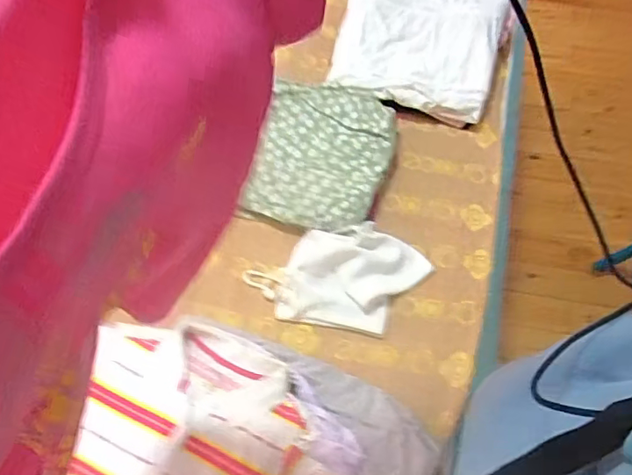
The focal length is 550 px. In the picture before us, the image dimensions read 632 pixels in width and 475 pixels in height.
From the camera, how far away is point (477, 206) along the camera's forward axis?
3.101ft

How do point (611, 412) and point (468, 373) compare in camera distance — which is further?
point (468, 373)

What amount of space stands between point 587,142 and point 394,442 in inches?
49.51

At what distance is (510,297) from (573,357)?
958mm

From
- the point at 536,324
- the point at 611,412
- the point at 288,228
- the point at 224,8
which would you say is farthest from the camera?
the point at 536,324

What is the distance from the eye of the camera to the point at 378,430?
0.75 m

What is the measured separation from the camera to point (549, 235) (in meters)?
1.46

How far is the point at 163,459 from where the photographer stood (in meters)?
0.71

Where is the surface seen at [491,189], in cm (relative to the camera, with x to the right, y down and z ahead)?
(31.3, -8.4, 96.9)

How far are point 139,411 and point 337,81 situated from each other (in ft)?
2.27

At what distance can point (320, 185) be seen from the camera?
90.2 centimetres

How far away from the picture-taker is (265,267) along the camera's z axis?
2.893 ft

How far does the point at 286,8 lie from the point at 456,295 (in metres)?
0.65

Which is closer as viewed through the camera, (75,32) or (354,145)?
(75,32)

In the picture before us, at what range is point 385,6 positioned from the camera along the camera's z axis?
3.495 ft

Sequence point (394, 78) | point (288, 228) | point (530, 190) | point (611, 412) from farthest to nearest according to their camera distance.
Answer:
point (530, 190), point (394, 78), point (288, 228), point (611, 412)

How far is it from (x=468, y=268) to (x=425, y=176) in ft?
0.62

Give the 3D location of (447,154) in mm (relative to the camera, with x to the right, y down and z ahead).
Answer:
(241, -150, 1008)

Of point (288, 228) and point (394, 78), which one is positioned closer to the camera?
point (288, 228)

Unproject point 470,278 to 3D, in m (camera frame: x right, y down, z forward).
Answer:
(0.252, 0.068, 0.877)

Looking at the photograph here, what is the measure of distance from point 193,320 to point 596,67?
158.5 centimetres

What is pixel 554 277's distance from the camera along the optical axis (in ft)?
4.61

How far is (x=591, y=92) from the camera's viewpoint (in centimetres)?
171.4
